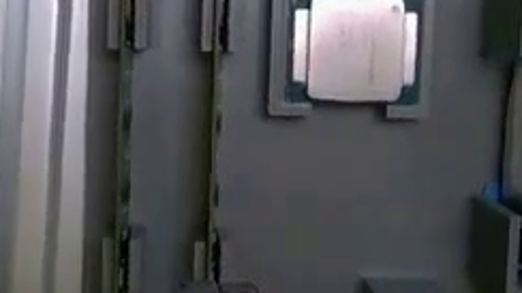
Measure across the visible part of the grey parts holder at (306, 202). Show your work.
Actual size ≈ 17.0 cm
Opposite edges: (89, 147), (497, 160)
Size in pixels = √((497 - 89)² + (160 - 147)²) = 408 px
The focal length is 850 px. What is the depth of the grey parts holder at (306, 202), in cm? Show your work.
Depth = focal length × actual size / size in pixels = 850 × 17.0 / 408 = 35.4 cm
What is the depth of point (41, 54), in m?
0.352
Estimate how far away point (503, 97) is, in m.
0.347
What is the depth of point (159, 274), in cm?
35.1
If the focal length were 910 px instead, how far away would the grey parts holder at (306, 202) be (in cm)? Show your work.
Depth = focal length × actual size / size in pixels = 910 × 17.0 / 408 = 37.9 cm
